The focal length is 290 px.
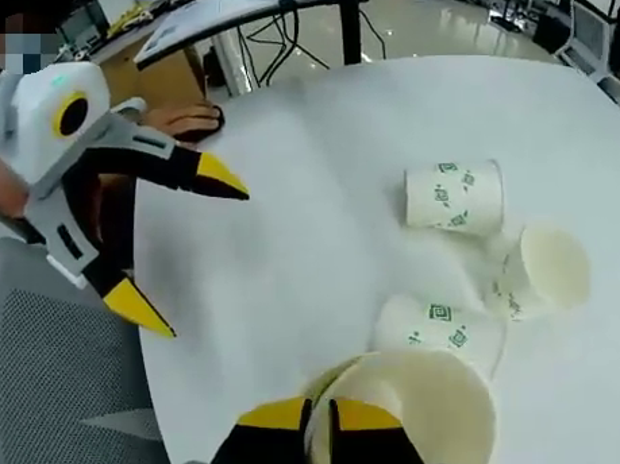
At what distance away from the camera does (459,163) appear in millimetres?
216

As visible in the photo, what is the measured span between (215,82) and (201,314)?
1.94 metres

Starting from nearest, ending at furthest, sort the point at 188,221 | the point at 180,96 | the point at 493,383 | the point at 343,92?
the point at 493,383
the point at 188,221
the point at 343,92
the point at 180,96

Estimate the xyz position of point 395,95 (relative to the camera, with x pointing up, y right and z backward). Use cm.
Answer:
(20.3, 12.1, -36.5)

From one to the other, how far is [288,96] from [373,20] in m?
2.77

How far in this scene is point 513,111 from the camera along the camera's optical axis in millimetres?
339

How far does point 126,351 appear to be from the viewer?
0.771ft

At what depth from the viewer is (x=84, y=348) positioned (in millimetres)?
194

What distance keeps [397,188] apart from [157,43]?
353 millimetres

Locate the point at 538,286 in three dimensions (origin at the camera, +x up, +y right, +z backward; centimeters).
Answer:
(-3.2, 14.7, -13.5)

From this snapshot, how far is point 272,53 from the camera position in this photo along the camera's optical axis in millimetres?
1924

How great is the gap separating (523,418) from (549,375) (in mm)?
49

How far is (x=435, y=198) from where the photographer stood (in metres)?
0.21

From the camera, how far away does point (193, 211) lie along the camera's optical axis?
297mm

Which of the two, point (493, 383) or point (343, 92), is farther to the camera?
point (343, 92)

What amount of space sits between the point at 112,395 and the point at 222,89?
6.347ft

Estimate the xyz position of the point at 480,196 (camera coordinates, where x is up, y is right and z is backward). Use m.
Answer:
(0.032, 0.137, -0.199)

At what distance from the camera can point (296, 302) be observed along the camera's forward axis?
23.3cm

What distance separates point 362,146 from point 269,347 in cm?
23.8

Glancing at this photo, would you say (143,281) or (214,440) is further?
(143,281)

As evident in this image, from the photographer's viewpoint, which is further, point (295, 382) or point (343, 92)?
point (343, 92)

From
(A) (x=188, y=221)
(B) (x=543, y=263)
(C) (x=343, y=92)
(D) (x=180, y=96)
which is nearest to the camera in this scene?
(B) (x=543, y=263)

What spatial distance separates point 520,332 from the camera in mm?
191
